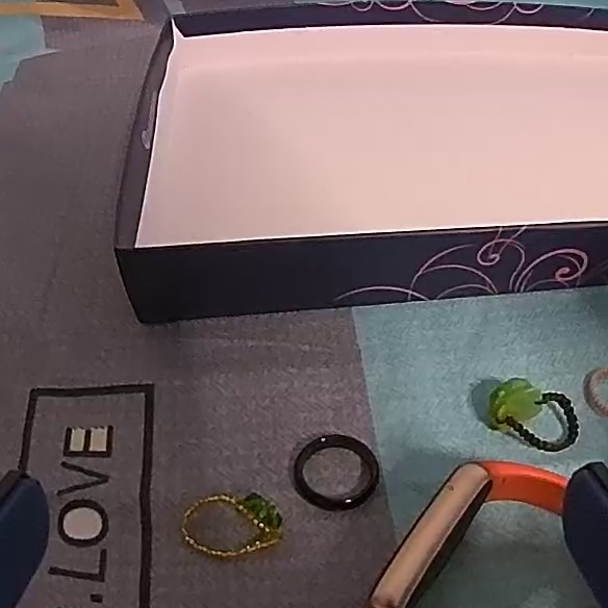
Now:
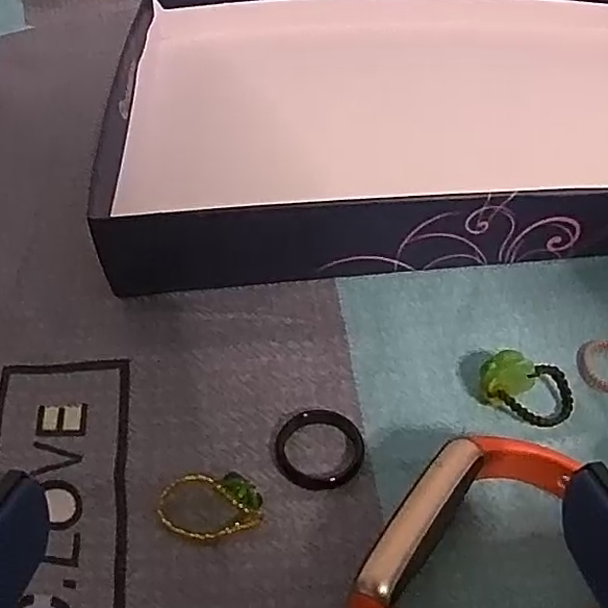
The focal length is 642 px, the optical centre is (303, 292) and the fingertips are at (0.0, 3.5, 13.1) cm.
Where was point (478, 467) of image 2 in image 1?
[487, 490]
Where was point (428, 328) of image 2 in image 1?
[440, 356]
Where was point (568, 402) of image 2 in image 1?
[574, 428]
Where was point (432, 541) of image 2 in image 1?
[442, 560]
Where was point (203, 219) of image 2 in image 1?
[225, 250]
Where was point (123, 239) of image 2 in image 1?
[147, 268]
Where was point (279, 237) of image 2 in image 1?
[297, 268]
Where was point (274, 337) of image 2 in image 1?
[292, 364]
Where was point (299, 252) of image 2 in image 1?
[316, 282]
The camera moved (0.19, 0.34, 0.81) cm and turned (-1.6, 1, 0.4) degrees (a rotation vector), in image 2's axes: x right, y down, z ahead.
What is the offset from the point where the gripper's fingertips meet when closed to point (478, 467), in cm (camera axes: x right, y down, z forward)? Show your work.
In image 1: (487, 490)
Lens distortion: too large to triangulate
Depth by eye: about 13.3 cm
Right of the camera: about 3.8 cm
Down from the camera: about 3.8 cm
From the fingertips = (right, down, depth) - fingertips = (3.8, 3.8, 13.3) - (0.0, 3.5, 13.1) = (3.8, 0.3, 0.2) cm
Between the fingers? maybe
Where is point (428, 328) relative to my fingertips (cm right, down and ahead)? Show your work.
In image 1: (440, 356)
Lens distortion: small
With the camera's turn undone = (440, 356) rotated by (1.6, -1, -0.4) degrees = (428, 337)
Disparity in y = 337 - 328 = 9 px, too small to triangulate
Depth by eye: about 18.6 cm
Right of the camera = (x - centre x) * depth / focal length = (428 - 303) * 18.6 / 642 = 3.6 cm
Down from the camera = (y - centre y) * depth / focal length = (328 - 292) * 18.6 / 642 = 1.0 cm
From the fingertips = (right, down, depth) - fingertips = (3.6, 1.0, 18.6) - (0.0, 3.5, 13.1) = (3.6, -2.5, 5.5) cm
Between the fingers? no
